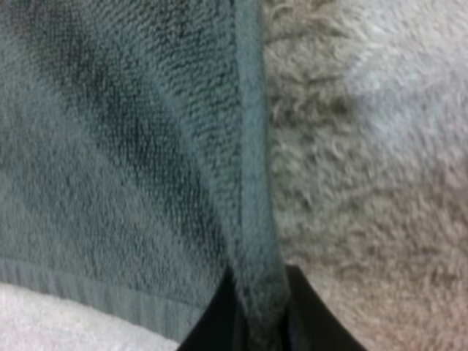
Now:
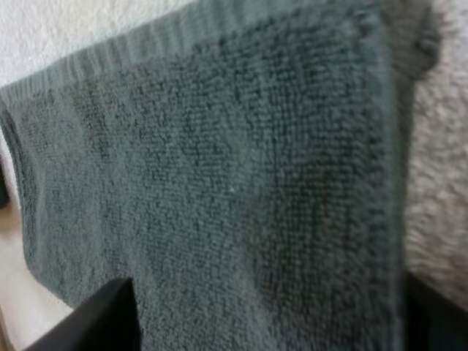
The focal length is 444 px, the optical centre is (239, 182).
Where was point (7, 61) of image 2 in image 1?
out of view
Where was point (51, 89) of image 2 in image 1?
out of view
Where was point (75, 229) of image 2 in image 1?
out of view
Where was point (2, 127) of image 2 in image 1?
out of view
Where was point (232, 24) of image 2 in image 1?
out of view
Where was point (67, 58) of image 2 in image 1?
out of view
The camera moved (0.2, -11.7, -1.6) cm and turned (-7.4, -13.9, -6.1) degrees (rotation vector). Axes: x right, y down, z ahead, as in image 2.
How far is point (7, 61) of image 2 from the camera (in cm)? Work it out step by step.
Same point in image 1: out of view, so can't triangulate
Estimated depth: about 29.6 cm
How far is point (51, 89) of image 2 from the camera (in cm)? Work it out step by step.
Same point in image 1: out of view, so can't triangulate
Estimated depth: about 21.1 cm
